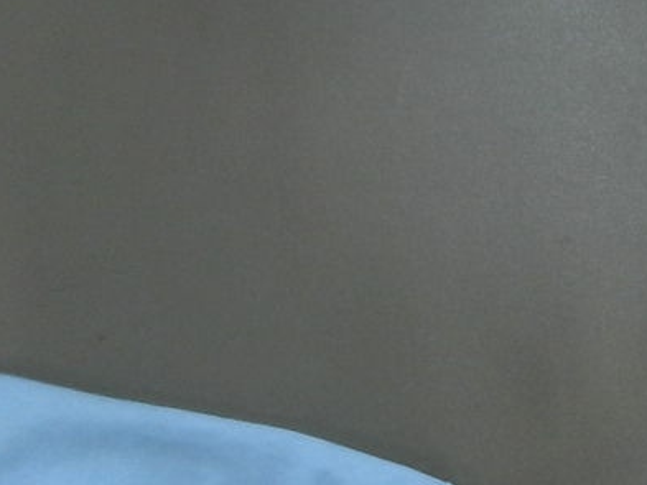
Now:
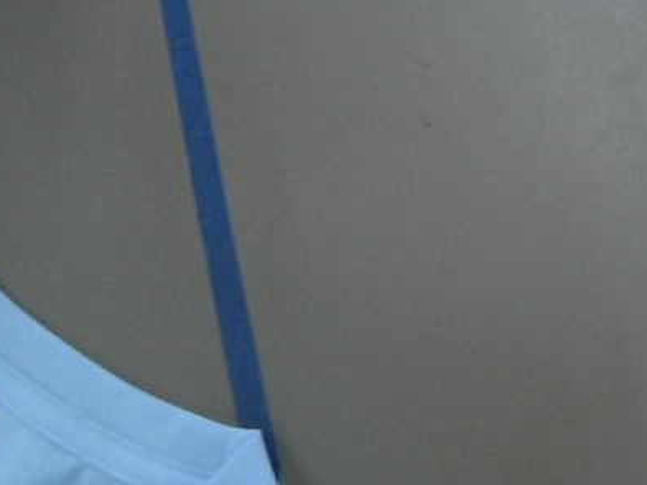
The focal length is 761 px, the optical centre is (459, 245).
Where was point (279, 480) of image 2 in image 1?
out of view
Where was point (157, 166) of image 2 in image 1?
out of view
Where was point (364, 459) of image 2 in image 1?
out of view
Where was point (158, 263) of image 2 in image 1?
out of view
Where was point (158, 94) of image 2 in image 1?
out of view
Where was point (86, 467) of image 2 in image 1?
out of view
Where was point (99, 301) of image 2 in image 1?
out of view
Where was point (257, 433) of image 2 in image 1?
out of view
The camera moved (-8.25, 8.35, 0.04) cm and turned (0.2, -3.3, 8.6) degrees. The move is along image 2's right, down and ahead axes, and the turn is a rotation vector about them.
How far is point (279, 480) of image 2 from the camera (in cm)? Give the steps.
Same point in image 1: out of view, so can't triangulate
Estimated depth ≈ 22.3 cm
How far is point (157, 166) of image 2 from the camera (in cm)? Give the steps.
Same point in image 1: out of view, so can't triangulate
Estimated depth ≈ 25.0 cm
